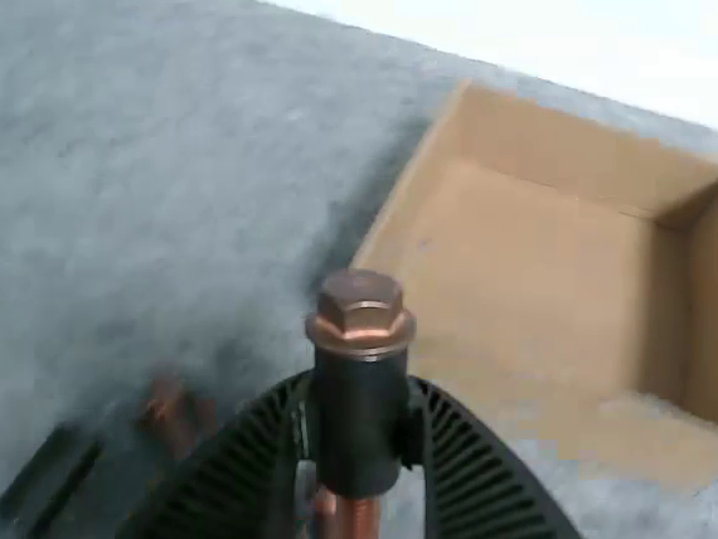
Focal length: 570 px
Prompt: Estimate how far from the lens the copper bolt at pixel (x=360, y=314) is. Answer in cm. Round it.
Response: around 11 cm

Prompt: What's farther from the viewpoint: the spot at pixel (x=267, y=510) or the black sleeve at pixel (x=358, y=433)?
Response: the black sleeve at pixel (x=358, y=433)

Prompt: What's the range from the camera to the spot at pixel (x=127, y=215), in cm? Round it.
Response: around 29 cm

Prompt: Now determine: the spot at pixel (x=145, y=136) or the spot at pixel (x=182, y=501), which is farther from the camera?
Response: the spot at pixel (x=145, y=136)

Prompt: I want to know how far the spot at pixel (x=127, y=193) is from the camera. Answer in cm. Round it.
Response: around 30 cm

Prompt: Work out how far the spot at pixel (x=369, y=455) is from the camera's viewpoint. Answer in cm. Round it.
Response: around 11 cm

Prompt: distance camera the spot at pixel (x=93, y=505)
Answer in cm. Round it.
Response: around 20 cm

